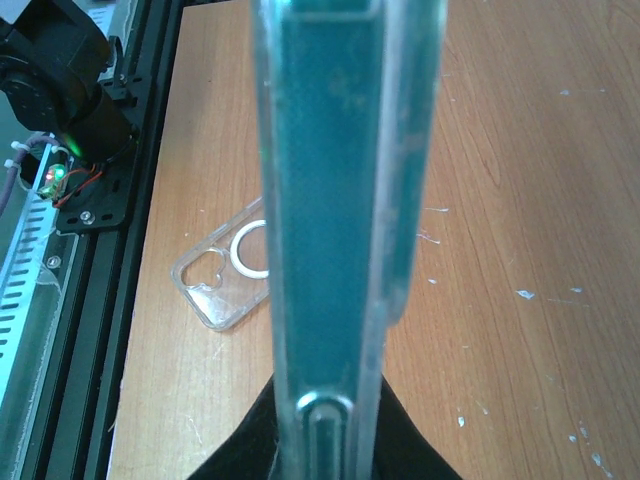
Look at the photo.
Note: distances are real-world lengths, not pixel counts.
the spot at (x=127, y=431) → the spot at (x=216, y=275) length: 13 cm
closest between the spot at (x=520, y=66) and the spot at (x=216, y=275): the spot at (x=216, y=275)
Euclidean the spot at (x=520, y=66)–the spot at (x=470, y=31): 7 cm
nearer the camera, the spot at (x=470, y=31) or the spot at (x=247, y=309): the spot at (x=247, y=309)
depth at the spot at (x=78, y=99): 31 cm
